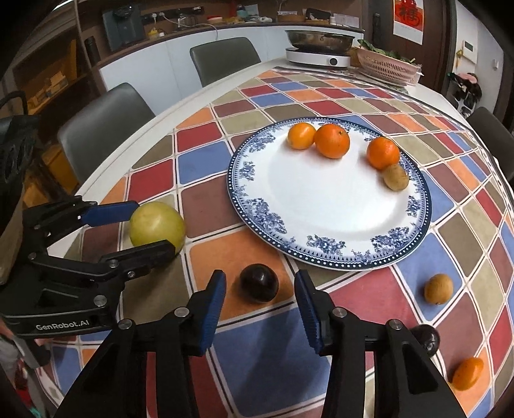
Operator: Swiping on a touchscreen showing this image from the large yellow-green fruit at (157, 227) straight over to the dark round fruit at (259, 283), would the swipe go right or left?
Robot: Right.
Operator: If the robot clears objects from left to right in the image, which does it pick first, the small brown fruit at (396, 177) or the large yellow-green fruit at (157, 227)?
Robot: The large yellow-green fruit.
Operator: If the dark round fruit at (259, 283) started tipping sideways toward the small brown fruit at (396, 177), which side of the dark round fruit at (259, 283), left or right as the camera sees it, would need a brace?
Robot: Right.
Operator: Treating the picture as a map oriented with south at the top, which is further south: the small brown fruit at (396, 177) or the dark round fruit at (259, 283)?
Robot: The small brown fruit.
